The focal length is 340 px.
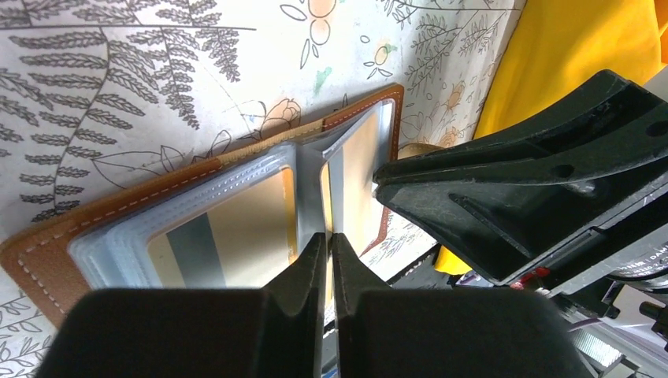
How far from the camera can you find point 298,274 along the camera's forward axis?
9.4 centimetres

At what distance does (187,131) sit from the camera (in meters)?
0.102

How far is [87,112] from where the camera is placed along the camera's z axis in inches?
3.20

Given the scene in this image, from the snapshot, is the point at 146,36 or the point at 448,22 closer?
the point at 146,36

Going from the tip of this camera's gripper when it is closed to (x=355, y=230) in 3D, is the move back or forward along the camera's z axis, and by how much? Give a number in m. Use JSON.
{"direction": "forward", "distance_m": 0.040}

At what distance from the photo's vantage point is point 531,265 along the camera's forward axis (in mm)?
159

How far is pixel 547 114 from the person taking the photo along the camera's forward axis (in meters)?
0.166

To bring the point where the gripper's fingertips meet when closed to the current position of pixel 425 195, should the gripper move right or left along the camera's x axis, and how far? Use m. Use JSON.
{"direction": "right", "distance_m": 0.045}

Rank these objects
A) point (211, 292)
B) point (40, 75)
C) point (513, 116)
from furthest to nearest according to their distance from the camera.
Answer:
1. point (513, 116)
2. point (40, 75)
3. point (211, 292)

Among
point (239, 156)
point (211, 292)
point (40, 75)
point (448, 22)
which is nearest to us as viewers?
point (211, 292)

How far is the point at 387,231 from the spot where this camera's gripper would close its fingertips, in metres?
0.097

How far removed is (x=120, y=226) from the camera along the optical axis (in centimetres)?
9.4

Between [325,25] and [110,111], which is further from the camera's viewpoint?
[325,25]

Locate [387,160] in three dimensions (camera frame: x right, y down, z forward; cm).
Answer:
(2.8, -1.8, 18.4)

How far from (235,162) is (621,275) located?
0.199 m

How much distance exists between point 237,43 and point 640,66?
0.244m

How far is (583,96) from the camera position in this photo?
15.8 cm

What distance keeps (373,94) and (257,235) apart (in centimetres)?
8.1

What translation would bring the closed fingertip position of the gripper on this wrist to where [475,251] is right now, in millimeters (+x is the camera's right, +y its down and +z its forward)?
(74, 11, 23)

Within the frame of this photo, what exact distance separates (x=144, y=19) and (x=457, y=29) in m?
0.160

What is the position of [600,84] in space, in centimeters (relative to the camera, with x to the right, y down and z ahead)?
(12.3, -5.0, 15.6)

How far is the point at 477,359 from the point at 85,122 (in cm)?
9.6

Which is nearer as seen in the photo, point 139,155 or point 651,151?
point 139,155

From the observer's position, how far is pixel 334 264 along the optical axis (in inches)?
4.05

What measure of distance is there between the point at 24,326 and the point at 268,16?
0.370 feet

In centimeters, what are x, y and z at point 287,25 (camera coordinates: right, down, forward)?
(-1.6, -5.4, 11.0)

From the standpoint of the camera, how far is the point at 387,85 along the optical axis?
0.162 m
